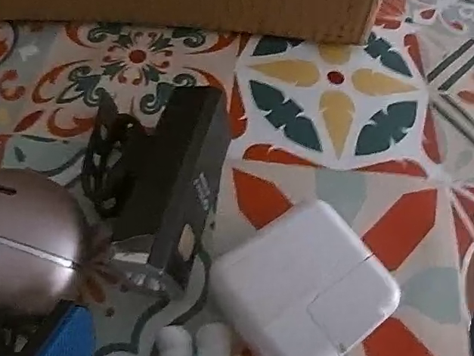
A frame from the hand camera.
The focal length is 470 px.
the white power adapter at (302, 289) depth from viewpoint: 12 centimetres
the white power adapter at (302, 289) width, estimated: 4 centimetres
